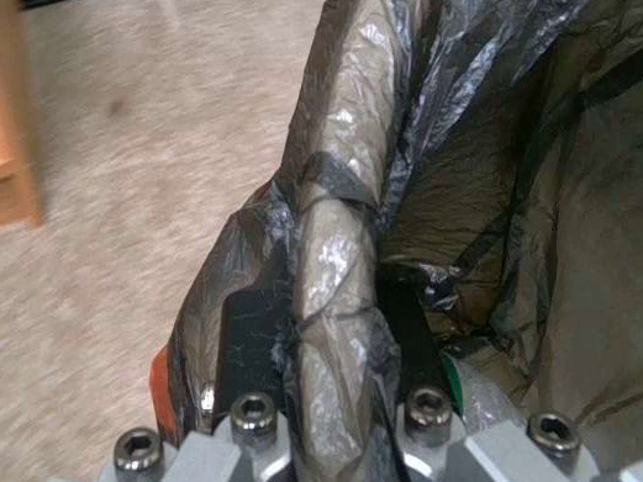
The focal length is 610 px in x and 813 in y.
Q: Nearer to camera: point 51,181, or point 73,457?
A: point 73,457
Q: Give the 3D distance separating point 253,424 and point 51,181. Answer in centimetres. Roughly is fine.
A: 60 centimetres
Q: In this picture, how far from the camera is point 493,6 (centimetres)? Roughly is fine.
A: 15 centimetres
